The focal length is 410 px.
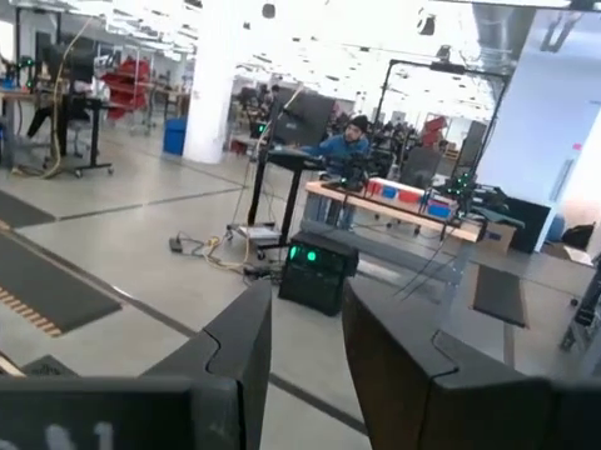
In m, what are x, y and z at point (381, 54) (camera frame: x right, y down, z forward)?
(1.007, -2.161, 5.236)

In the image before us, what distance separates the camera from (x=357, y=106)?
5328 mm

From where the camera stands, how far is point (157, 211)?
4474 mm

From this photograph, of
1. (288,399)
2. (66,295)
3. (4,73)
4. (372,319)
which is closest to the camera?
(372,319)

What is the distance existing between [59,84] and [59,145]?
0.79 m

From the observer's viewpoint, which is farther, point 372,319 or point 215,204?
point 215,204

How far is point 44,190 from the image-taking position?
4.33 metres

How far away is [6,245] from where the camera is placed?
9.803ft

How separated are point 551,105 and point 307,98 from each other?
3.43m

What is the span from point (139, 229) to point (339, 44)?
3.49m

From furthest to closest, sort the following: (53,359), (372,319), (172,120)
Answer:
(172,120) → (53,359) → (372,319)

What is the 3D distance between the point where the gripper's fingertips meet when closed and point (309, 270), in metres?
3.06

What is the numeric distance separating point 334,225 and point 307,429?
6.472 feet

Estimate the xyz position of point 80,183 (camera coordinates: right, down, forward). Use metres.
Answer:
(-2.753, -0.526, 4.862)

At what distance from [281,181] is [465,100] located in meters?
2.45

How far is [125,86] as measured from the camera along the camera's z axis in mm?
5755

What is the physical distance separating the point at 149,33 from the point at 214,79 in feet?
4.14

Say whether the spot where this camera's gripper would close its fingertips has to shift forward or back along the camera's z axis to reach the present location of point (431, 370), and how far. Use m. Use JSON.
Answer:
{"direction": "back", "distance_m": 0.046}

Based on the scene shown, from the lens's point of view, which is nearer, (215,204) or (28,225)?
(28,225)

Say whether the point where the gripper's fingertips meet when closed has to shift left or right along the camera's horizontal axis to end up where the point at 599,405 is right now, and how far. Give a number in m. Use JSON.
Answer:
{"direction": "right", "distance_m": 0.025}

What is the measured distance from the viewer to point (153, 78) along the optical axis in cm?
592.6

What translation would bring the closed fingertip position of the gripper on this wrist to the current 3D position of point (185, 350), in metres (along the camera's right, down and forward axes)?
(-0.020, 0.000, -0.047)

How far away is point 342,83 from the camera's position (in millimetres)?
5435

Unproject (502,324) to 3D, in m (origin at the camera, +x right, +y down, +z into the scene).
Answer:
(1.653, 0.820, 3.463)

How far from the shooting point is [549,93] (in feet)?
16.23

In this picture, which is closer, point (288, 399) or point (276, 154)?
point (288, 399)

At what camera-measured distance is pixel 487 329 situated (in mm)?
3299
